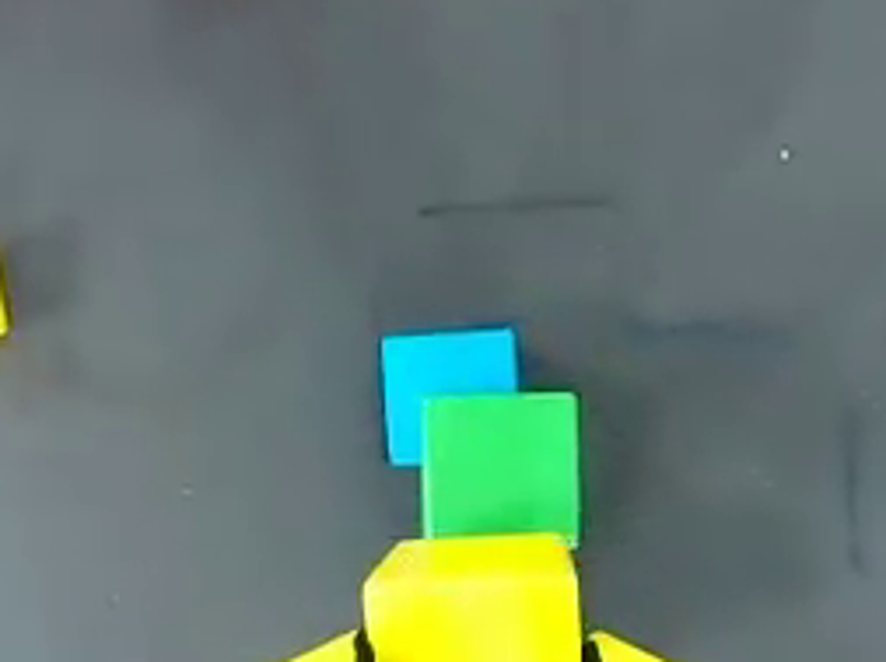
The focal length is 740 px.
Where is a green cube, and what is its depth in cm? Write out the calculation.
Position in the image: (502, 450)
Edges: (425, 469), (579, 469)
Span in pixels = 579 - 425 = 154 px
Real span ≈ 2.9 cm
Depth = focal length · real span / span in pixels = 740 · 2.9 / 154 = 13.9 cm
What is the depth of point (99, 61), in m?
0.203
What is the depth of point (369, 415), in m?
0.198
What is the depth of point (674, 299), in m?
0.197
